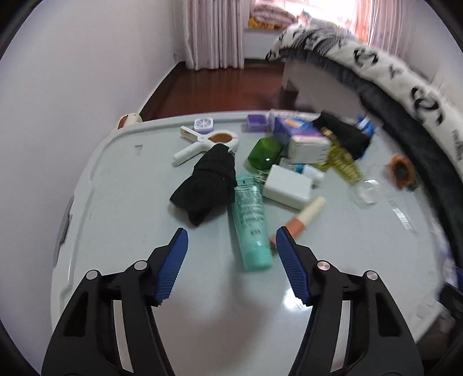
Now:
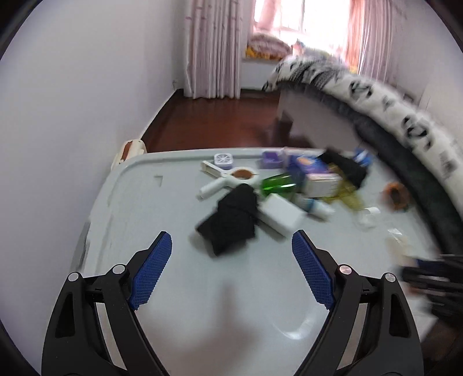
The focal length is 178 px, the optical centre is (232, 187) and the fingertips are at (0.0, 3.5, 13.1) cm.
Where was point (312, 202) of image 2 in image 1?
[301, 168]
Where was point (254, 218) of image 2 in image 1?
[231, 181]
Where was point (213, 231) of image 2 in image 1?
[187, 197]
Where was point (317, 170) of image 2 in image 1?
[305, 133]
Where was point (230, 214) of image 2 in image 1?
[203, 178]
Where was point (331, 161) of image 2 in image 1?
[324, 125]
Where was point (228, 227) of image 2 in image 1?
[202, 192]
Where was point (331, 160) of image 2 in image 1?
[325, 124]
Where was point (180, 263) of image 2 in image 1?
[159, 234]
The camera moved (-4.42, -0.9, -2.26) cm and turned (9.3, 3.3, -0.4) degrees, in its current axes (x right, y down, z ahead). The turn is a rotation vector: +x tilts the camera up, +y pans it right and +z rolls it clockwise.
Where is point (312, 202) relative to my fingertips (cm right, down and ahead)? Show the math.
In image 1: (301, 168)
Lens distortion: too large to triangulate
Depth ≈ 23.4 cm
Right of the camera ≈ 11.3 cm
Down from the camera ≈ 2.1 cm
From the fingertips = (right, down, depth) − fingertips = (11.3, 2.1, 23.4) − (0.0, 3.5, 13.1) = (11.3, -1.4, 10.3) cm
If I closed now, would that point be between the fingertips? no
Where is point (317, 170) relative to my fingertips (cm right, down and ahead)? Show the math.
In image 1: (305, 133)
Lens distortion: small
Without the rotation = (305, 133) rotated by (-9.3, -3.3, 0.4) degrees = (291, 165)
Parallax in x = 291 − 317 = -26 px
Pixels from centre = 291 − 232 = 59 px
Depth = (focal length × move right − pixels from centre × move ahead) / parallax = (178 × (-4.42) − 59 × (-2.26)) / (-26) = (-786.76 − (-133.34)) / (-26) = -653.42 / (-26) = 25.1 cm
Right of the camera ≈ 12.9 cm
Down from the camera ≈ -2.6 cm
From the fingertips = (right, down, depth) − fingertips = (12.9, -2.6, 25.1) − (0.0, 3.5, 13.1) = (12.9, -6.1, 12.0) cm
If I closed now, would that point be between the fingertips? no
